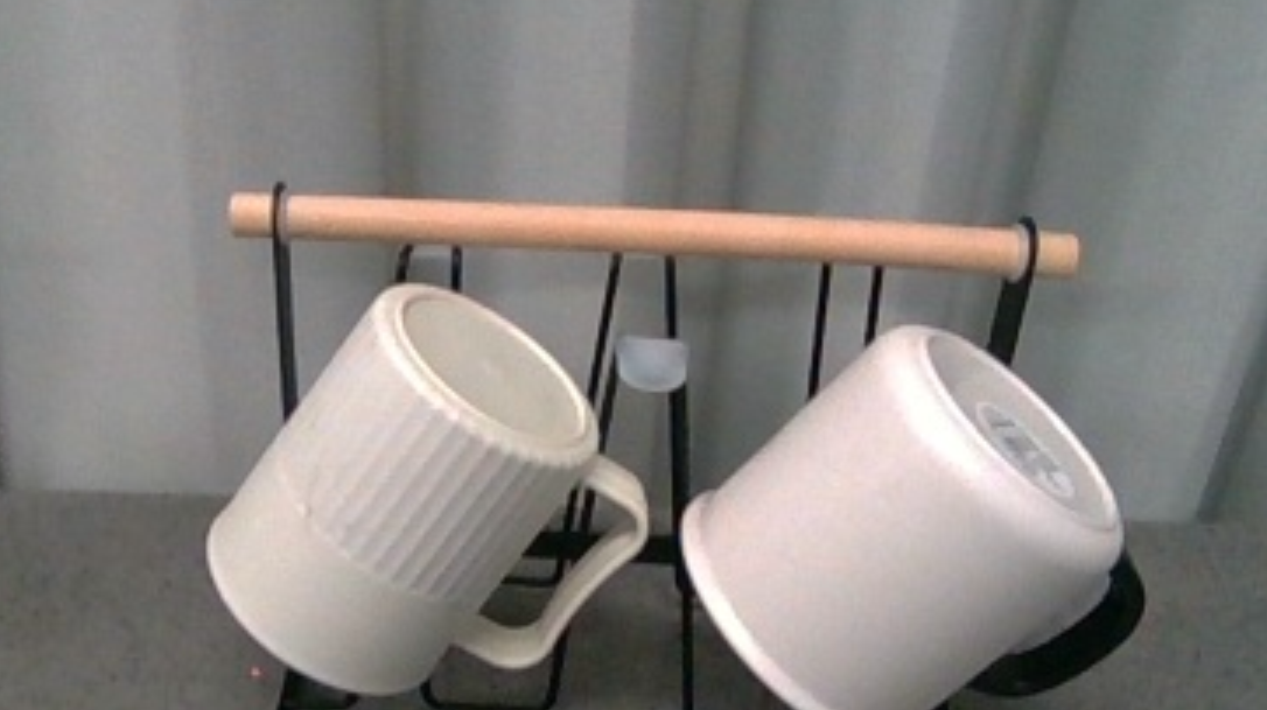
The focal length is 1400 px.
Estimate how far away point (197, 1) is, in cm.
47.8
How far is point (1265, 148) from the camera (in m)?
0.505
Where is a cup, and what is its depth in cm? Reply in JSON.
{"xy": [439, 442], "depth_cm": 36.3}
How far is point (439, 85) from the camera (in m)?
0.525
